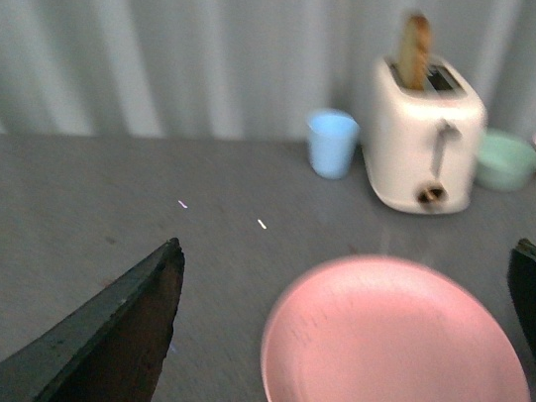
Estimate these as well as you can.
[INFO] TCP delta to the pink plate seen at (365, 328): Right 50 mm, down 275 mm, forward 193 mm
